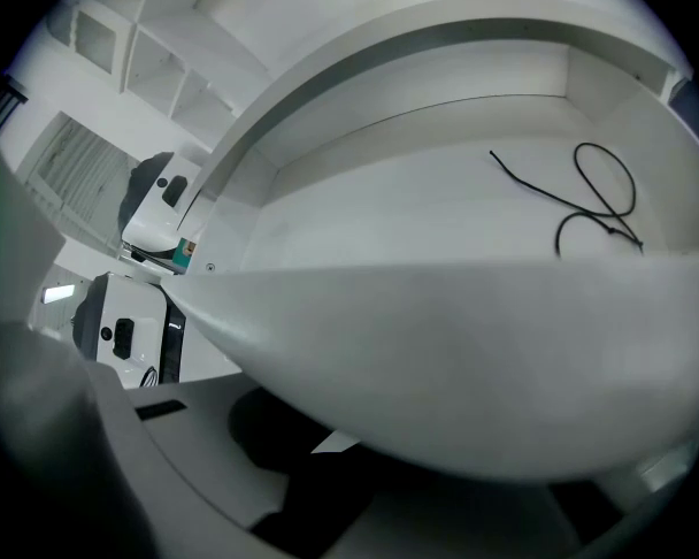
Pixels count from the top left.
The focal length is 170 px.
Question: In terms of distance to the camera, which is greater: the spot at (213, 220) or the spot at (435, 153)?
Answer: The spot at (213, 220) is deeper.

Question: In terms of distance to the camera, which is greater: the spot at (402, 213) or the spot at (254, 257)?
Answer: The spot at (254, 257) is deeper.

Question: In terms of distance to the camera, which is greater: the spot at (205, 174) or the spot at (486, 167)?
Answer: The spot at (205, 174) is deeper.

Question: How far does the spot at (420, 213) lie from the point of view of this shot? (Unit: centimeters)
Answer: I'd estimate 13.7 centimeters.

